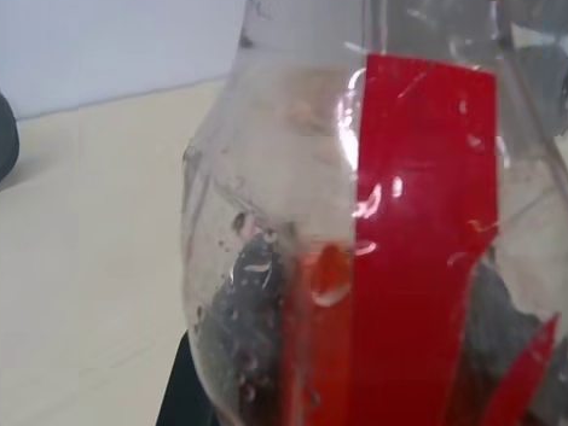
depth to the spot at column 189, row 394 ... 2.6 in
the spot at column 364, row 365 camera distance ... 2.2 in
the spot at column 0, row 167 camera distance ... 14.5 in
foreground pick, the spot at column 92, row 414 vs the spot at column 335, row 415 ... the spot at column 335, row 415
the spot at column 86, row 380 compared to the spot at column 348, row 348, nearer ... the spot at column 348, row 348
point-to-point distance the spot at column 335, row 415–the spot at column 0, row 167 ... 15.2 in
